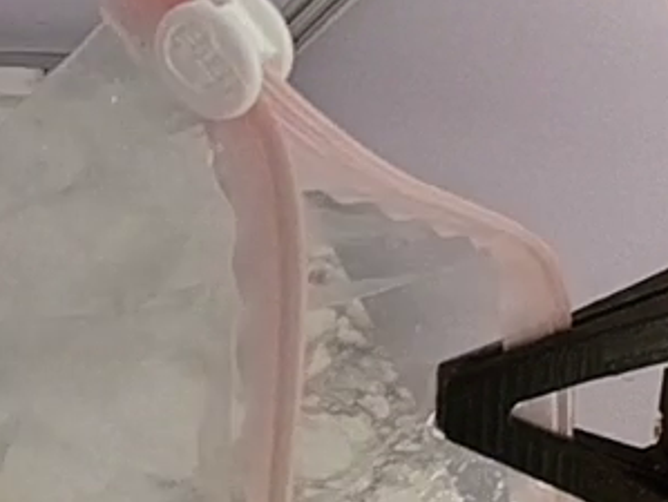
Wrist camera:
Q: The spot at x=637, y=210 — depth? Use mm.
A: The spot at x=637, y=210 sits about 584mm away.
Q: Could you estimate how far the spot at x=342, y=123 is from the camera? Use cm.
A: Roughly 73.8cm.
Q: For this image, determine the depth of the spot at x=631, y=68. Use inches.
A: 22.6in or so.
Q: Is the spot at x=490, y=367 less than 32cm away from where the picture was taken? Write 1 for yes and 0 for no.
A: 1
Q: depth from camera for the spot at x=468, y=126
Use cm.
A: I'd say 66.5cm.
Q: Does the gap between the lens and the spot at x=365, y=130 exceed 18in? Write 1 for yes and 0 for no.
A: 1
